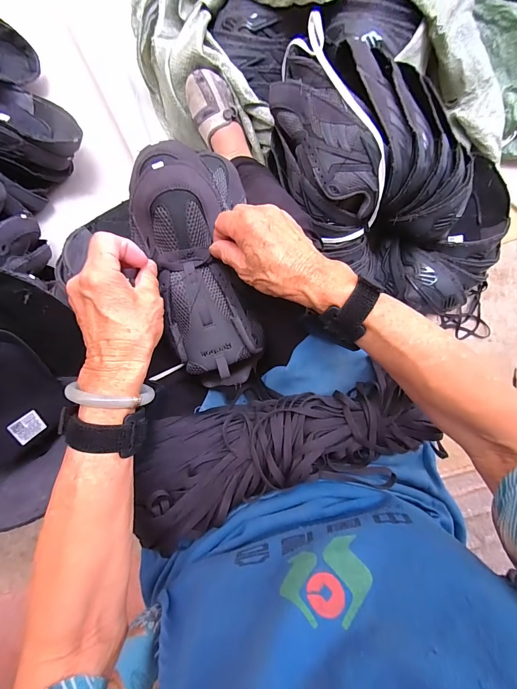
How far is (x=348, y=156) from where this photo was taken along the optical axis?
48.6 cm

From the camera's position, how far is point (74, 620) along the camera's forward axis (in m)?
0.216

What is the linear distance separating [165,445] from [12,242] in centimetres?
51.7

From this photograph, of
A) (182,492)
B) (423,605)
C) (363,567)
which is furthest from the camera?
(182,492)

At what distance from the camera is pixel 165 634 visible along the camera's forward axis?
23.5cm

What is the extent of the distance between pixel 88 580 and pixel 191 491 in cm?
11.8

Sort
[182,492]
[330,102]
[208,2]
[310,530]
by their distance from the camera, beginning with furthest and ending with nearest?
[208,2]
[330,102]
[182,492]
[310,530]

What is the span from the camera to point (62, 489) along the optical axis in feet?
0.767

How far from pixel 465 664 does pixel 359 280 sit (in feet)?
0.774

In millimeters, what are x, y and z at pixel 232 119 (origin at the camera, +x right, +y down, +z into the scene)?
(-48, -415, 586)

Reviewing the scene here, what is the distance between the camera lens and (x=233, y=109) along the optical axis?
0.580m

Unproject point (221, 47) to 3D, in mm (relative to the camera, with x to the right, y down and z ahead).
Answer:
(-67, -531, 568)

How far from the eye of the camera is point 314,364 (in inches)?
13.75

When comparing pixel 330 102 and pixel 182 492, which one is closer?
pixel 182 492

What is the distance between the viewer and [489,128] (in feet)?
2.158

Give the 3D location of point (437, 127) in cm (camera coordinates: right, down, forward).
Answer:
(28.2, -34.3, 50.1)

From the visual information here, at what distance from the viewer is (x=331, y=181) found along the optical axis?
19.92 inches

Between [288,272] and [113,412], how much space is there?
17.7cm

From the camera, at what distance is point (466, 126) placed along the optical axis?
0.666 m

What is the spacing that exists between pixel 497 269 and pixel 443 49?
1.610ft

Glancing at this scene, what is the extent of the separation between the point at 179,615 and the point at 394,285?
0.638 m

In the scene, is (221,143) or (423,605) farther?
(221,143)

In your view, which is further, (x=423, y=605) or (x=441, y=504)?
(x=441, y=504)
